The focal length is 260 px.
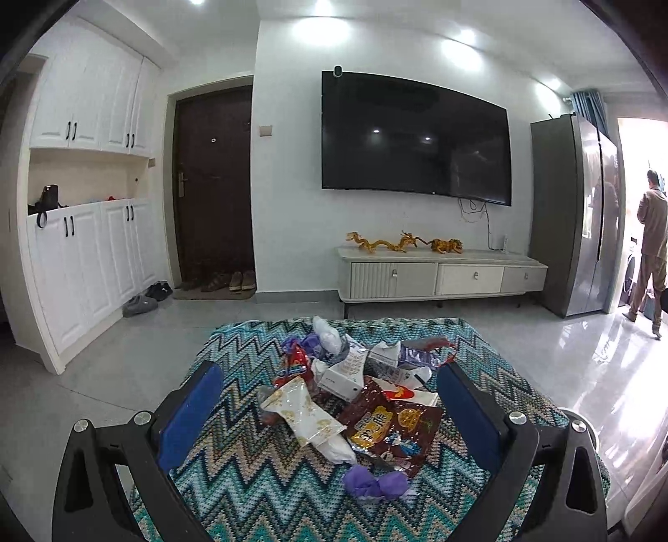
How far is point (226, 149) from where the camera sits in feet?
6.564

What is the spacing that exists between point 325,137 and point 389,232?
0.780 m

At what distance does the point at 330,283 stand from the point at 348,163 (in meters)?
0.846

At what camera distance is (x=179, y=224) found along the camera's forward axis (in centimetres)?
220.8

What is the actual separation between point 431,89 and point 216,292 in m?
2.385

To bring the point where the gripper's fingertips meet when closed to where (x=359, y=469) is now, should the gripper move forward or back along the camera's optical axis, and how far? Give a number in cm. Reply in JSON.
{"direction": "forward", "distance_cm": 7.9}

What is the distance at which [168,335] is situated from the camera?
1388mm

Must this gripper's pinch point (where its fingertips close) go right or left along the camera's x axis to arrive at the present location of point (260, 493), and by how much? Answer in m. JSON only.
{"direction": "left", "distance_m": 0.073}

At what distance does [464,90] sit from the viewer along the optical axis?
1.361 meters

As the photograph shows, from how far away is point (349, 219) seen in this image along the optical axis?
1685 mm

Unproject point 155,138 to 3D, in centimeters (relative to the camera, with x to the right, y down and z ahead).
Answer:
(-163.0, -142.8, 168.0)

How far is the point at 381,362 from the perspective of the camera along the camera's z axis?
33.7cm

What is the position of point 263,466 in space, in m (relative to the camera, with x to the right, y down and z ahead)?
(-0.075, 0.200, 0.236)

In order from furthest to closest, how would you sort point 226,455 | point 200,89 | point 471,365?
point 200,89
point 471,365
point 226,455

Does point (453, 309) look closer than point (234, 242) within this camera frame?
Yes

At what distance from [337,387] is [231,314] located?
1.557 m

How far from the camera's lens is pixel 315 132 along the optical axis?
148.3cm

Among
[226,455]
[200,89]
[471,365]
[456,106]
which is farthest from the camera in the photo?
[200,89]

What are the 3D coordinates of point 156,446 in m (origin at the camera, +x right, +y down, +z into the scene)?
(-0.054, 0.049, 0.056)

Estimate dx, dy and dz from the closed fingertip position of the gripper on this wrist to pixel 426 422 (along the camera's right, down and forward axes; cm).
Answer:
(11.2, 11.7, 12.3)

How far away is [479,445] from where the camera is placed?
6.7cm

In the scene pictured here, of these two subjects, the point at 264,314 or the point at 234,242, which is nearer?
the point at 264,314

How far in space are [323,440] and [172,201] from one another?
260.4 cm

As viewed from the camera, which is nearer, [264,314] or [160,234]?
[264,314]

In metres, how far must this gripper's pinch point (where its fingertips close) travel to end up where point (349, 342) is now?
0.284

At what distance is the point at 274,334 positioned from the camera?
522 mm

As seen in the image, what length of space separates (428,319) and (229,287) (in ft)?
6.340
